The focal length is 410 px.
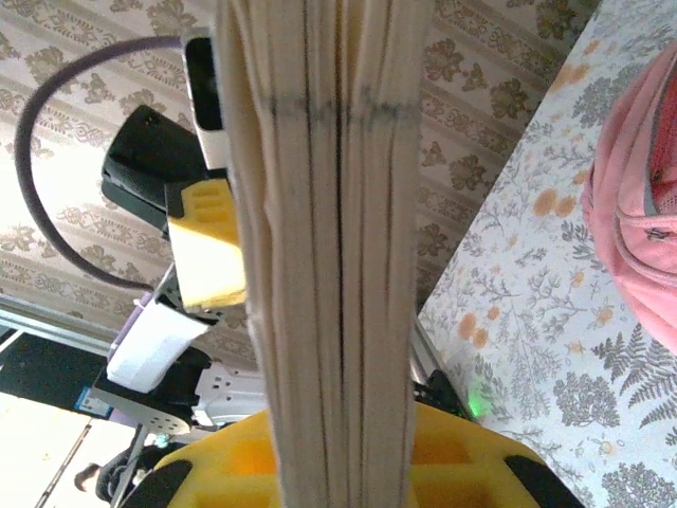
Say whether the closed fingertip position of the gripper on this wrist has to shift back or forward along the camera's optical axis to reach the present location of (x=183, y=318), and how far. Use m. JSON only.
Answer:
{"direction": "forward", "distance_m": 0.263}

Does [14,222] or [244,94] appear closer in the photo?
[244,94]

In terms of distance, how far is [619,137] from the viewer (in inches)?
13.02

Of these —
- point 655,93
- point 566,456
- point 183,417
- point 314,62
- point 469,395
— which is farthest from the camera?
point 469,395

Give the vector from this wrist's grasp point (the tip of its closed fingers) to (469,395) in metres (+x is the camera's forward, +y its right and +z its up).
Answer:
(0.448, 0.167, -0.151)

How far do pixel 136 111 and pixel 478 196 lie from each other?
63.9 centimetres

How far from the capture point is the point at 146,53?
2.059 ft

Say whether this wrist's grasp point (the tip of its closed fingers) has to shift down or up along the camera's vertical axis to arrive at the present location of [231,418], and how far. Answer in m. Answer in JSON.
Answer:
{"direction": "down", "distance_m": 0.160}

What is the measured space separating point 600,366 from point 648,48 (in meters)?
0.379

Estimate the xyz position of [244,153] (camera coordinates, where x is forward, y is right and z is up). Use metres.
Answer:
(0.054, -0.013, 0.013)

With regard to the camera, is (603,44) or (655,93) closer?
(655,93)

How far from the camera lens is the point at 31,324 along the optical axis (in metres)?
0.727

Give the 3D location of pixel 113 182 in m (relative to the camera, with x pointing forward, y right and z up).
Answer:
(0.267, -0.149, 0.046)

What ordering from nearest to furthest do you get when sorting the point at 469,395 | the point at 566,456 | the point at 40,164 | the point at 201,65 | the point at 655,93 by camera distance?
the point at 201,65
the point at 655,93
the point at 566,456
the point at 469,395
the point at 40,164

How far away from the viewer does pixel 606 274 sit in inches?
16.41

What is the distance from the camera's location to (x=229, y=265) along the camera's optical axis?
14.8 cm

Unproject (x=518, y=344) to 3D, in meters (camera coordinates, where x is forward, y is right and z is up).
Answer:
(0.493, 0.213, -0.109)

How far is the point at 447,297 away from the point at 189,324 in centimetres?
44.4

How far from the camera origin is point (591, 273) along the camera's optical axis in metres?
0.434

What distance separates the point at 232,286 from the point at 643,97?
1.064ft

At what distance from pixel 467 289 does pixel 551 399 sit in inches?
9.42

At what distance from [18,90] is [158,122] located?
1.802ft

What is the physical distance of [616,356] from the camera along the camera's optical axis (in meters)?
0.374

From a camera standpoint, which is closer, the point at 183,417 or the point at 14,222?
the point at 183,417

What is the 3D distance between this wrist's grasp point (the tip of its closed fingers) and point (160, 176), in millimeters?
217

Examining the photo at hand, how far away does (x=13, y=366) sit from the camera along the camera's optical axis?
887mm

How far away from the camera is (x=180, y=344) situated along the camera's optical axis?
395mm
